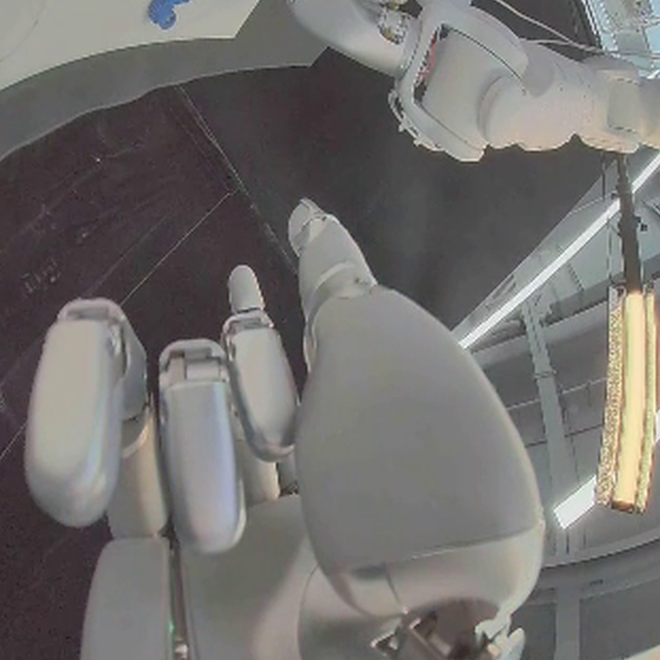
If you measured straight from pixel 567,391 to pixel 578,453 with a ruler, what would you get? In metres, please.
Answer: 0.483 m
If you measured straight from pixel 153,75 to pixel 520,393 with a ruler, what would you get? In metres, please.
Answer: 3.120 m
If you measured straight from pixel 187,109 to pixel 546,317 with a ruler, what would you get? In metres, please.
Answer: 3.511 m
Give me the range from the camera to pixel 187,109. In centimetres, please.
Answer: 75.2 cm
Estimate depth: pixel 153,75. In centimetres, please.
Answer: 24.7 cm
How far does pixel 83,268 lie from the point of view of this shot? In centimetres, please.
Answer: 55.5 cm
